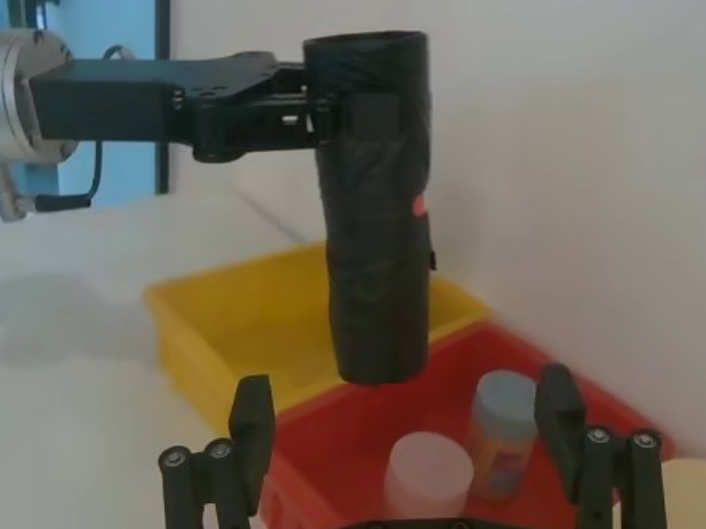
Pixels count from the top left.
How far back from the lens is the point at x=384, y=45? Roughly 23.1 cm.
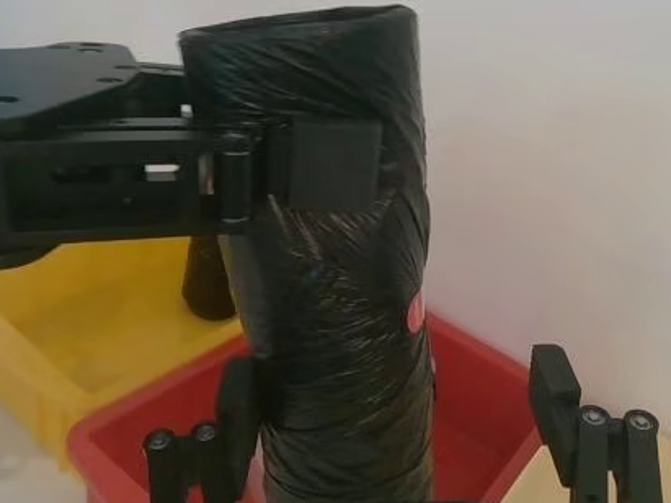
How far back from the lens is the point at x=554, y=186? Roughly 38.4 cm.
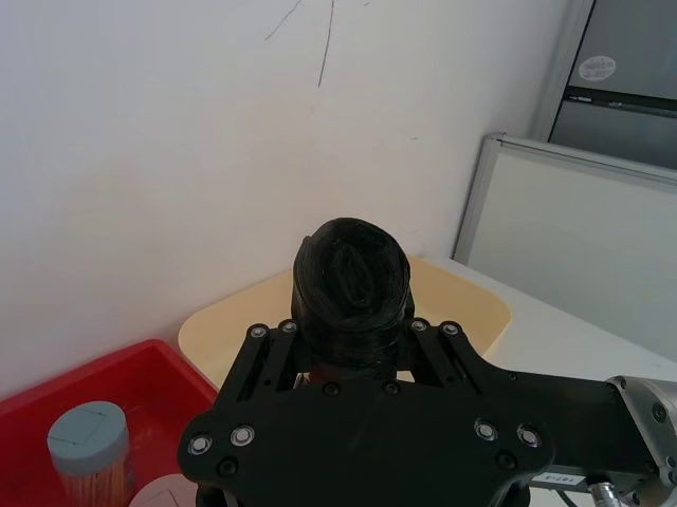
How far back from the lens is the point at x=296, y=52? Roughly 40.9 cm.
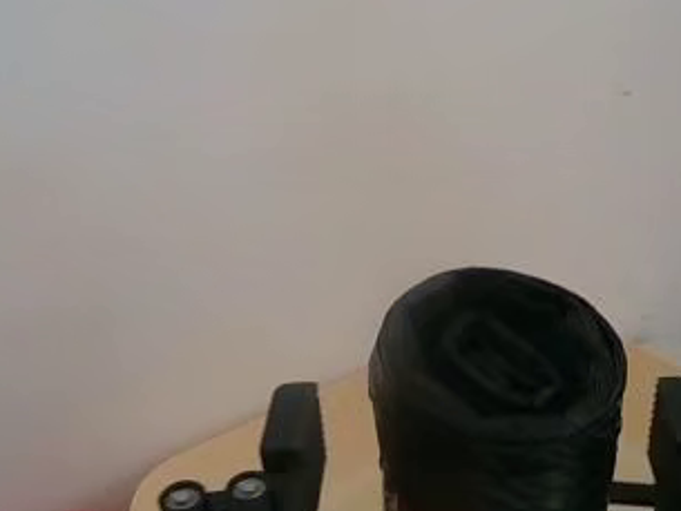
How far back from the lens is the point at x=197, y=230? Roughly 43.6 cm.
